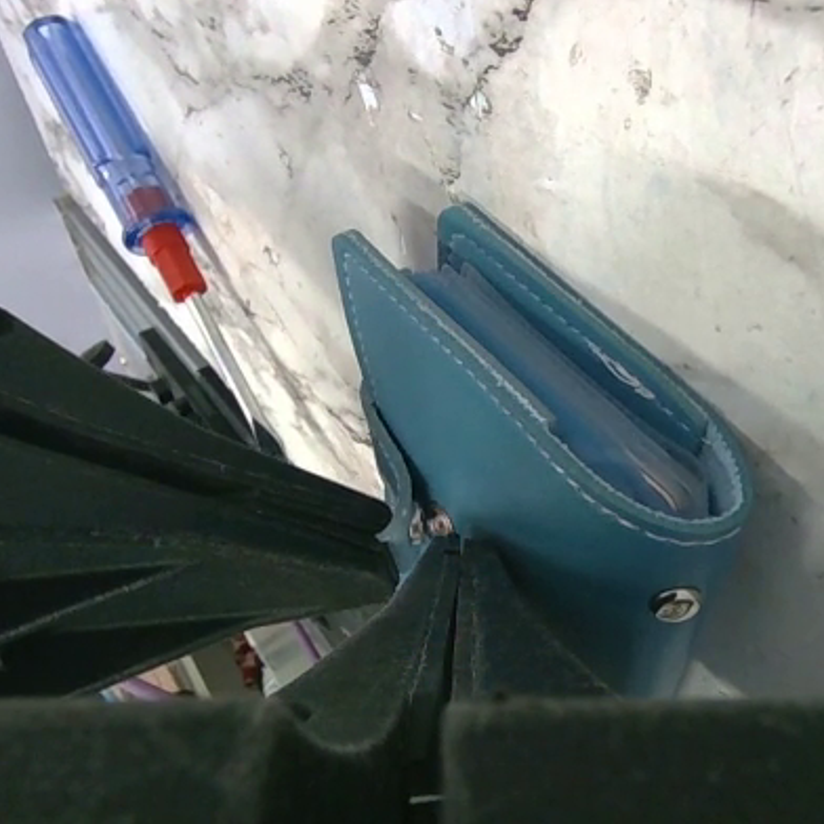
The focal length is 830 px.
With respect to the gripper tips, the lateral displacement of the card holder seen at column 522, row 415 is 0.8 cm right.
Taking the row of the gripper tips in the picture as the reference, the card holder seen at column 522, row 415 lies above it.
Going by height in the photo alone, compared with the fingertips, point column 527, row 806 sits lower.
